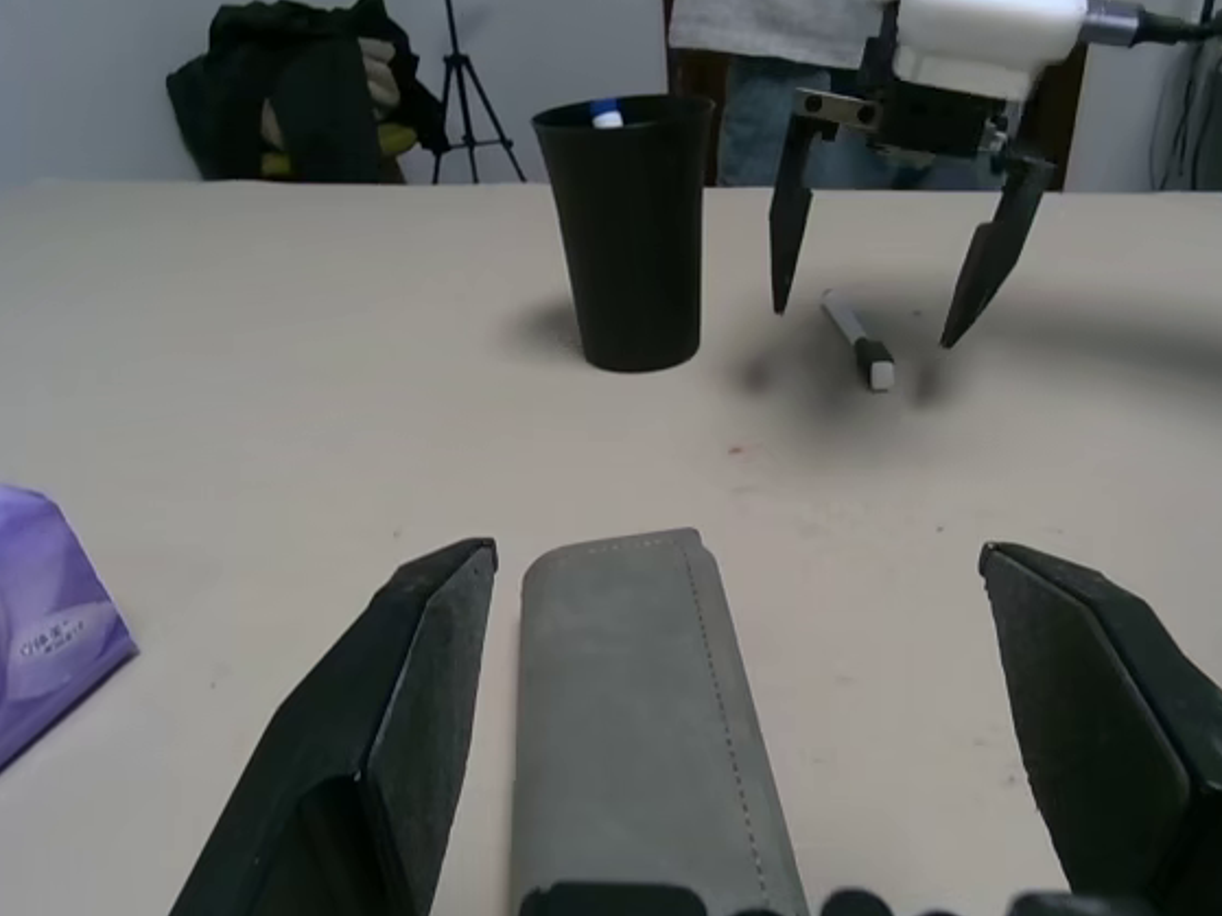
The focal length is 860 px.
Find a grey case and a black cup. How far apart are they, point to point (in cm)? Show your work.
Grey case: pixel (643, 772), depth ≈ 18.4 cm
Black cup: pixel (628, 182), depth ≈ 35.7 cm
Gap in the image plane ≈ 18.7 cm
Depth gap = 35.7 - 18.4 = 17.3 cm
Distance = √(gap in the image plane² + depth gap²) = √(18.7² + 17.3²) = 25.5 cm
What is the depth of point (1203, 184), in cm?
155.4
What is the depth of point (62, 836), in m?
0.212
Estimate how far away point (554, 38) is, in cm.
211.2
